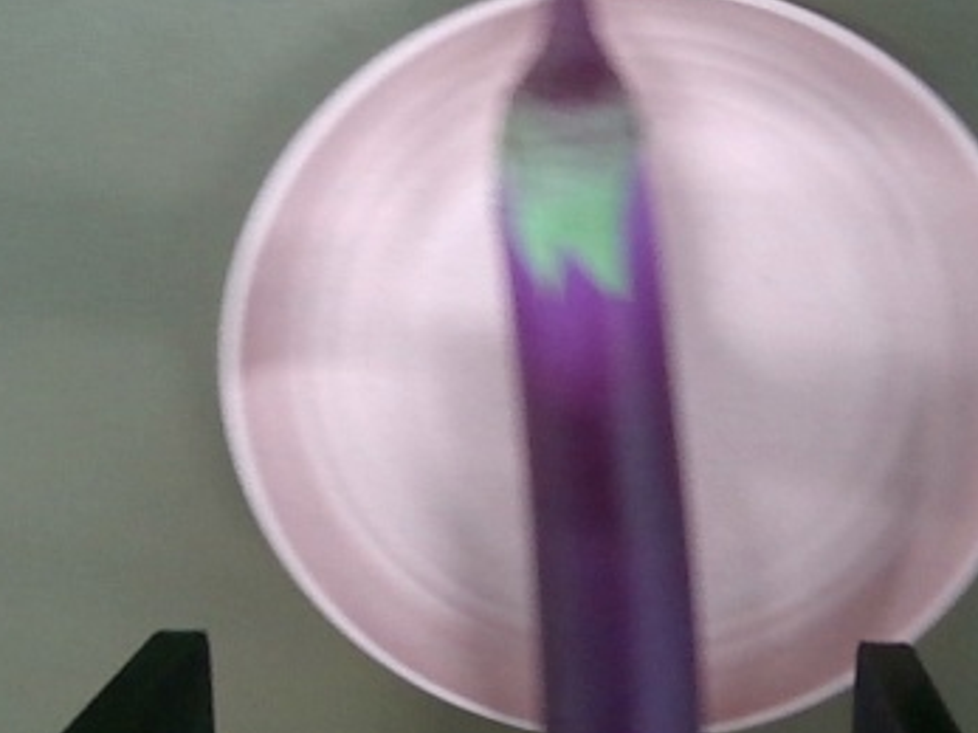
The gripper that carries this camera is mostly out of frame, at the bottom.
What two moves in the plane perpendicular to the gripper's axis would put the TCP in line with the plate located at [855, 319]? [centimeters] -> It's 7.4 cm to the right and 4.5 cm up.
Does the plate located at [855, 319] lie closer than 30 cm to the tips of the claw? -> yes
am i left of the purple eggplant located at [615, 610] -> yes
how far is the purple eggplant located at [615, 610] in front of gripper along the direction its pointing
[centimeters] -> Around 8.1 cm to go.
